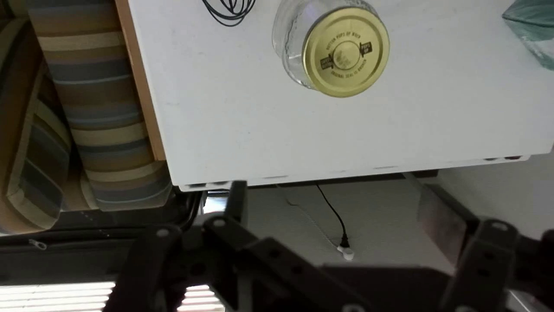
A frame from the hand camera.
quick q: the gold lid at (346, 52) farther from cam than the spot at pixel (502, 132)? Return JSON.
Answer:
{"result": false}
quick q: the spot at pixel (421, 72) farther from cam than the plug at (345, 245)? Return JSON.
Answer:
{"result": false}
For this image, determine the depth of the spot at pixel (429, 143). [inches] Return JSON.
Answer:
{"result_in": 19.4}
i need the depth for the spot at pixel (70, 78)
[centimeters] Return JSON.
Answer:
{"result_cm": 45.0}
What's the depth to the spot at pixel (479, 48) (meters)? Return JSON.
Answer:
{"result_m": 0.427}
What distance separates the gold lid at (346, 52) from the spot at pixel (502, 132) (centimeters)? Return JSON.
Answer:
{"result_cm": 39.1}
